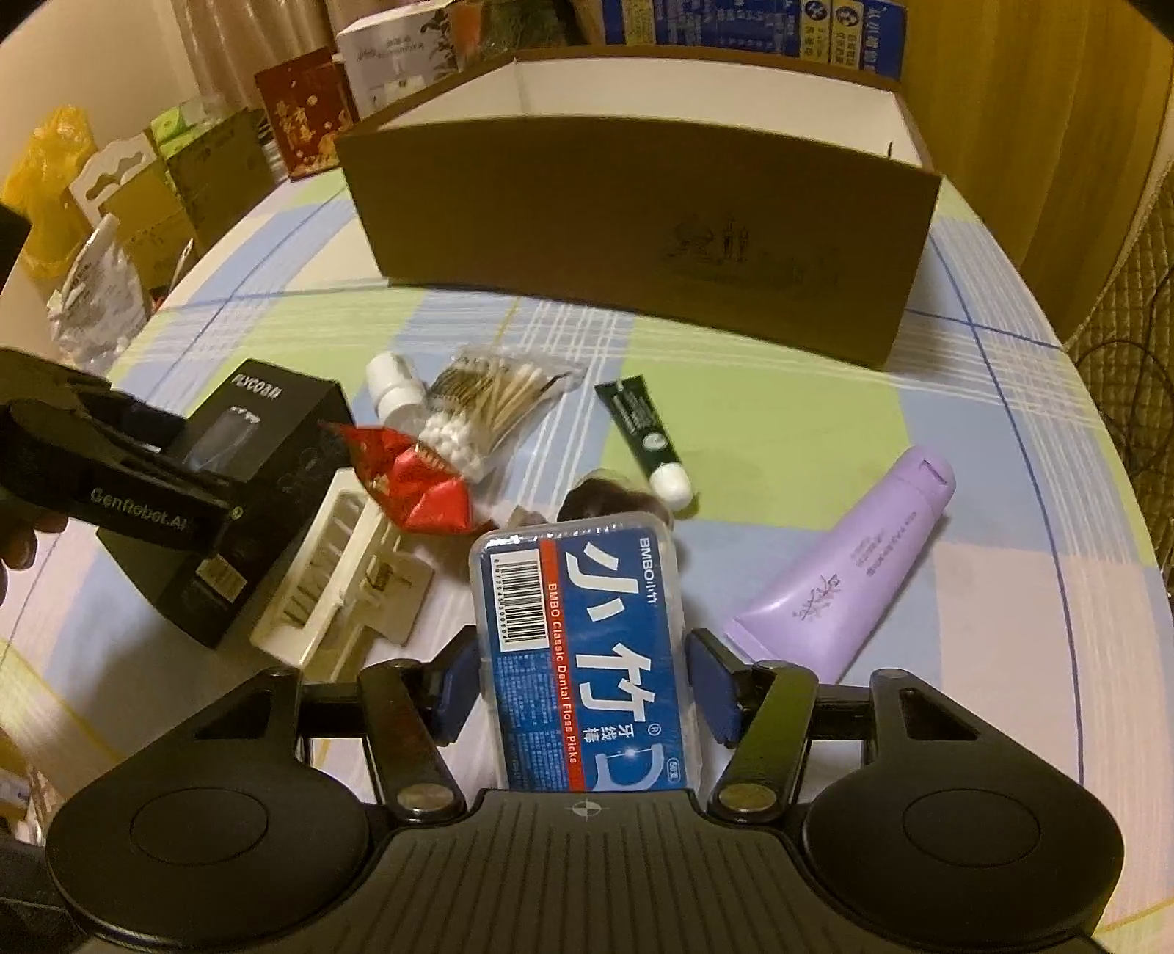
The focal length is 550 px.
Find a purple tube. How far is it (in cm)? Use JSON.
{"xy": [821, 610], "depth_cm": 17.4}
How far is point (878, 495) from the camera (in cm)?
18.8
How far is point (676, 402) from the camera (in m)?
0.26
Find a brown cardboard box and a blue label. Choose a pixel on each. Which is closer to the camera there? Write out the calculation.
Brown cardboard box: pixel (727, 190), depth: about 21.3 cm
Blue label: pixel (580, 647), depth: about 12.8 cm
Compare the depths: 12.8 < 21.3
Closer to the camera: blue label
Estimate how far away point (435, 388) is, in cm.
23.1
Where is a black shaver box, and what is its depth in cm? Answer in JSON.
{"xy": [263, 432], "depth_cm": 20.9}
